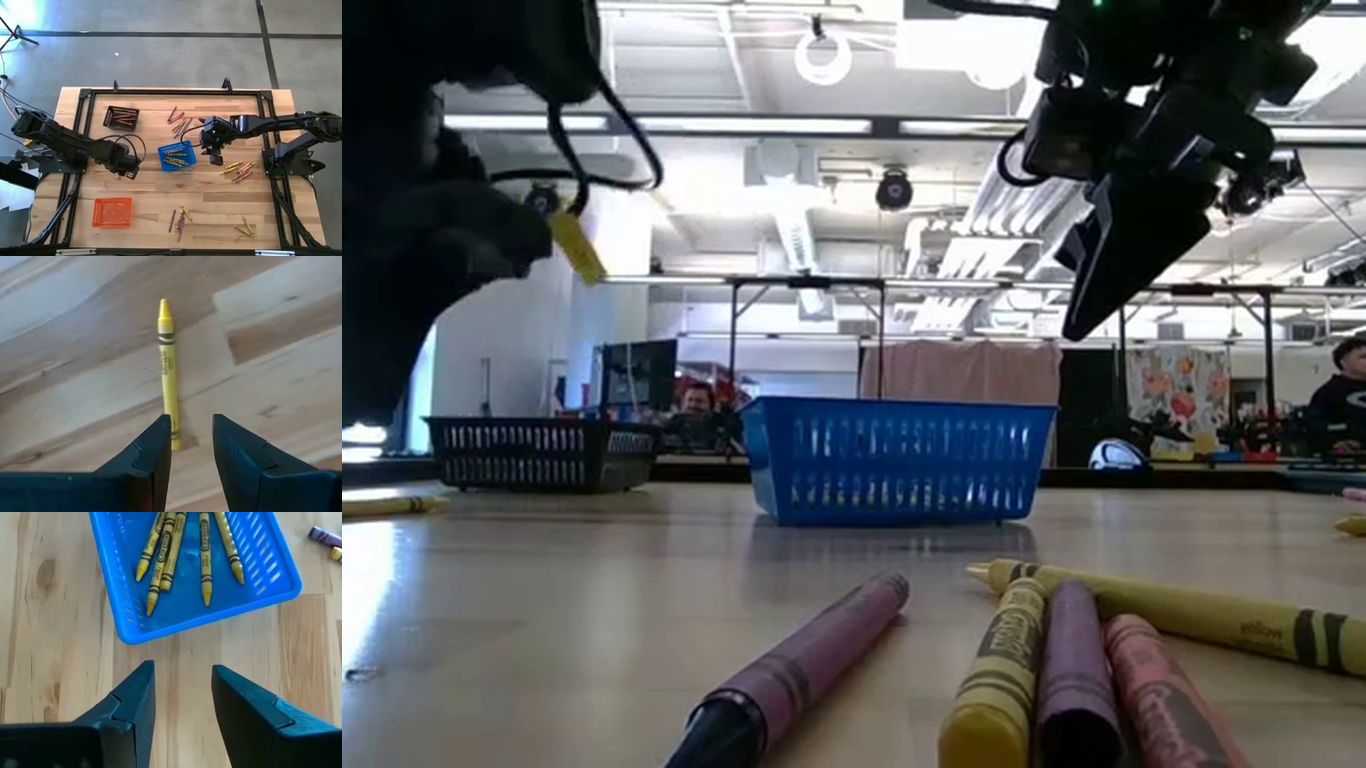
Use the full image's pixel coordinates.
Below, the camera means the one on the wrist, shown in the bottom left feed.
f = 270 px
Compute the distance along the gripper's forward axis from the finger tips to the blue basket at <184, 562>. [centimetres]
13.4
I'm the arm. In my wrist camera, how far is the blue basket at <184, 562> above or below where I'm pointing, in centimetres?
2.9 up
